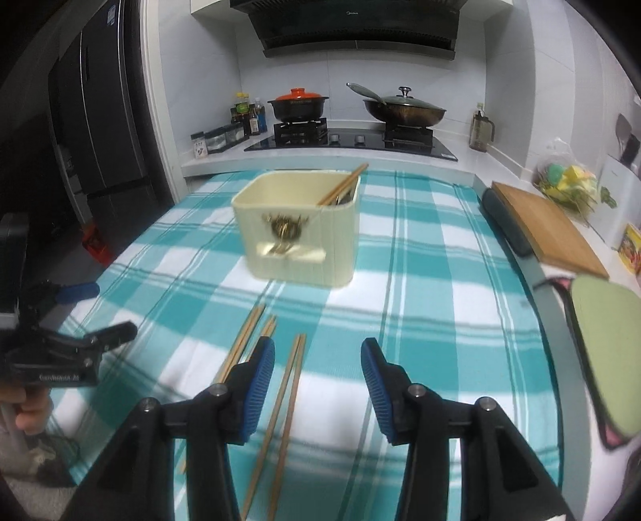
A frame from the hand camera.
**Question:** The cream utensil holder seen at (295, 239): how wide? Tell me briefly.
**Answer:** Approximately 15.6 cm.

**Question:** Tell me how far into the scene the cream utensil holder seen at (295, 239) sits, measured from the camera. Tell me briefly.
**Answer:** 30.1 cm.

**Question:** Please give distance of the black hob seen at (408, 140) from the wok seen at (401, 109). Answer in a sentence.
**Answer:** The distance is about 13.8 cm.

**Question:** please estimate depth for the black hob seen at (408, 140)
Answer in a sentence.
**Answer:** The depth is 76.1 cm.

